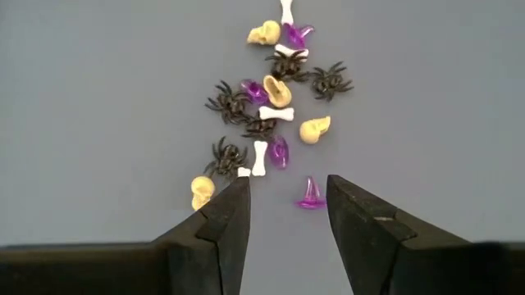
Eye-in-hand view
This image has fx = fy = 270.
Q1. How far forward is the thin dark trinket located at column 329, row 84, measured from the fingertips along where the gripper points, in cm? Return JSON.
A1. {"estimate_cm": 10.4}

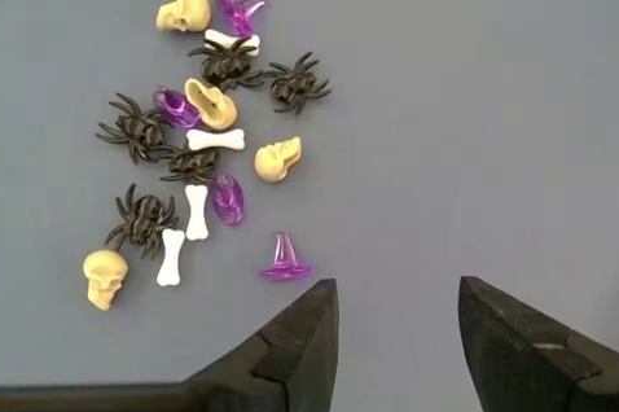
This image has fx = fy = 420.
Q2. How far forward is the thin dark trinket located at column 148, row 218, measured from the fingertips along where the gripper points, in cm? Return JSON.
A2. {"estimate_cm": 8.1}

